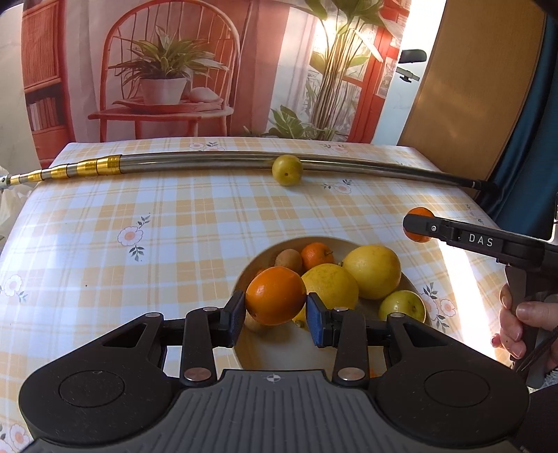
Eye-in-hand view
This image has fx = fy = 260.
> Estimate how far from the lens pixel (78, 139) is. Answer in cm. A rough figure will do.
Around 64 centimeters.
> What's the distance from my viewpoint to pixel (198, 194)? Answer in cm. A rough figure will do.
The depth is 34 centimeters.
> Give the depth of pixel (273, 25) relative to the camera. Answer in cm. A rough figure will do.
Depth: 55 centimeters.
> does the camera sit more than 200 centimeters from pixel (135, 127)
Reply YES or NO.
NO.
